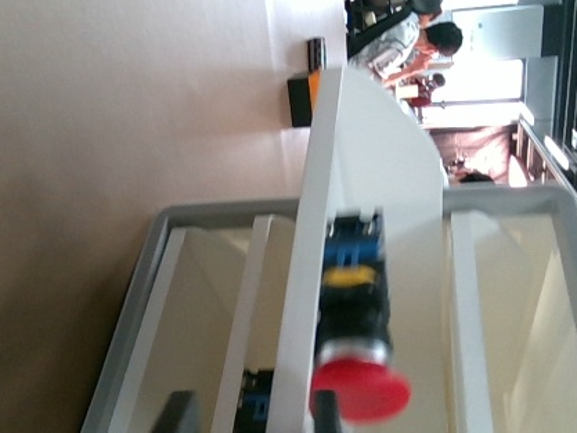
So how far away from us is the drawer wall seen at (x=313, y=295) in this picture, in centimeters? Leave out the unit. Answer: 19.0
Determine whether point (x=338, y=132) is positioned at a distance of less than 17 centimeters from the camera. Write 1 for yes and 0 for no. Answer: 0
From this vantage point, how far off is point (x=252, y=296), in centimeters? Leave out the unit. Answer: 34.2
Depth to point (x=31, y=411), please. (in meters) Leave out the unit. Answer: 0.270
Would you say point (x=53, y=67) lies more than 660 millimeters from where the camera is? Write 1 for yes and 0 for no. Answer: 0
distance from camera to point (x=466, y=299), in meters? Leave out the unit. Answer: 0.305
